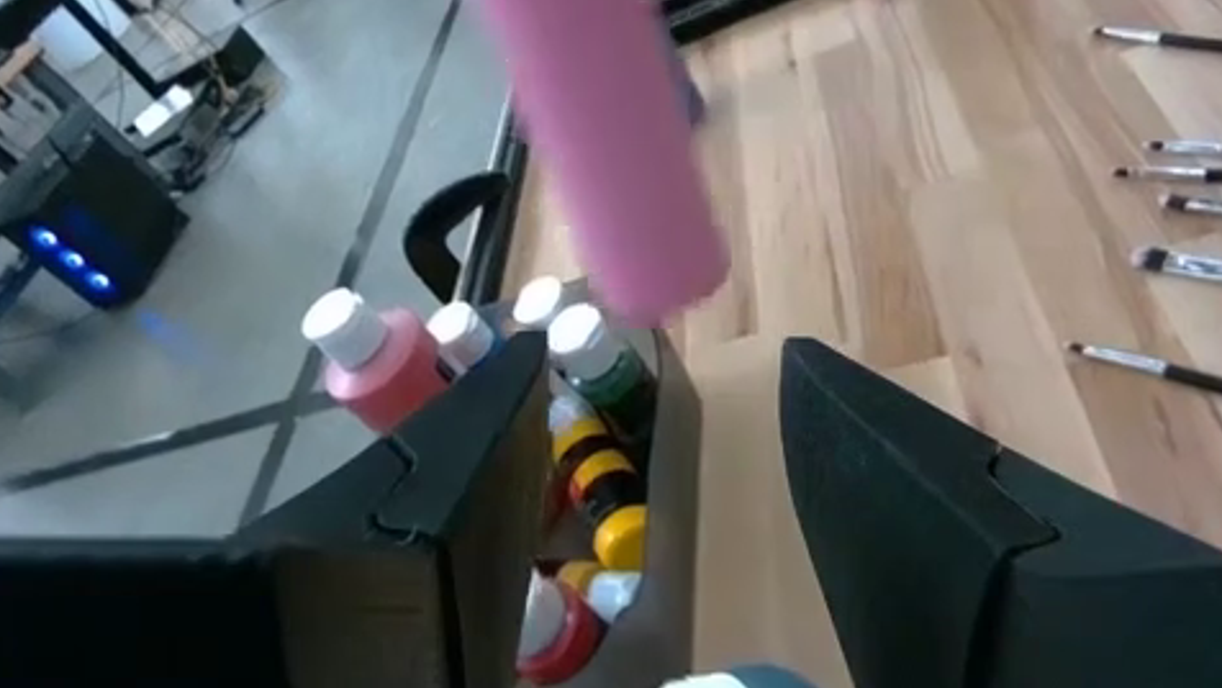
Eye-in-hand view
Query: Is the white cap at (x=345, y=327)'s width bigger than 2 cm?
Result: Yes
